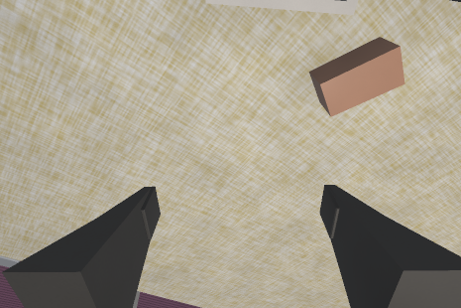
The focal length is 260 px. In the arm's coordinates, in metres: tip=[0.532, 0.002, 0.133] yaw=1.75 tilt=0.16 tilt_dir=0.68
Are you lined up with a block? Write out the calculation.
Block: pixel (358, 76)
Where the gripper would land: (227, 90)
Error right in the picture ≈ 0.101 m
Error up in the picture ≈ 0.019 m
Picture right, in the arm's axes = (cos(yaw), sin(yaw)) = (cos(1.75), sin(1.75)) = (-0.178, 0.984)
Picture up, in the arm's axes = (-sin(yaw), cos(yaw)) = (-0.984, -0.178)
Move = error right * picture right + error up * picture up = 0.101 * (-0.178, 0.984) + 0.019 * (-0.984, -0.178) = (-0.037, 0.096) m
New position = tip + move = (0.532, 0.002) + (-0.037, 0.096) = (0.495, 0.098) m
Distance to move = sqrt((-0.037)^2 + 0.096^2) = 0.103 m
Lined up (within 0.02 m)? 0.103 >= 0.02, so no
